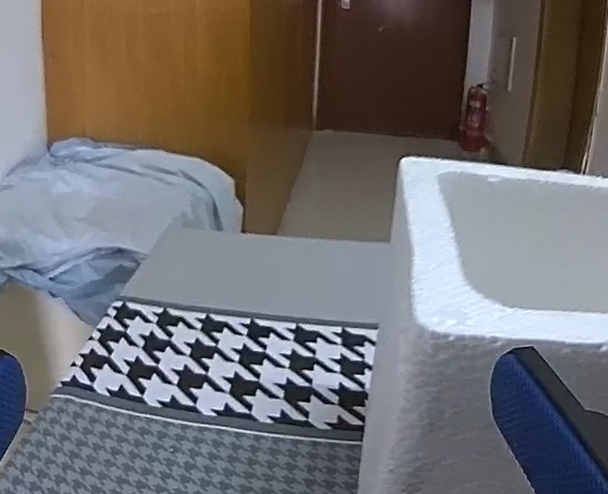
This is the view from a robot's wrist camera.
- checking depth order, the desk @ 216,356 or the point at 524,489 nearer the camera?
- the point at 524,489
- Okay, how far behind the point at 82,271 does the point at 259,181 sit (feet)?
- around 2.2ft
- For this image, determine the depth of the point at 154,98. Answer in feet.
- around 4.6ft
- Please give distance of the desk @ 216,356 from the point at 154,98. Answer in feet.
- around 3.8ft
